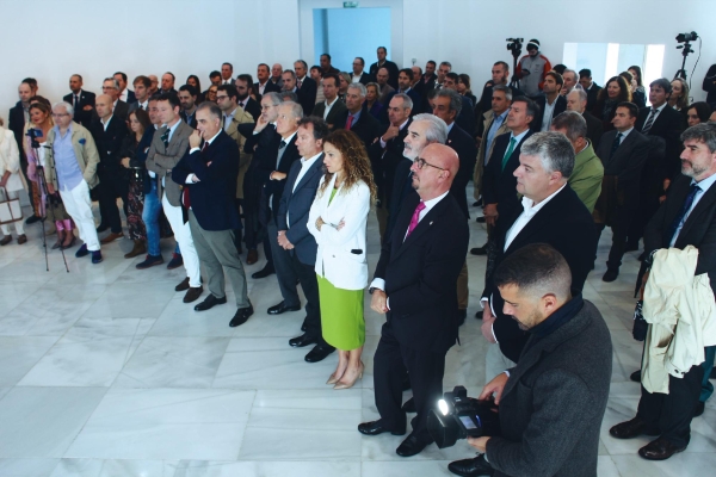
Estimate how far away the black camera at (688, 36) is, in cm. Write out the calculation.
Edge pixels: (675, 38), (698, 35)
True size: about 33.1 cm
Size in pixels = sqrt((698 - 675)^2 + (38 - 35)^2) = 23 px
Focal length: about 590 px
Distance from the camera = focal length * true size / size in pixels = 590 * 33.1 / 23 = 849.1 cm
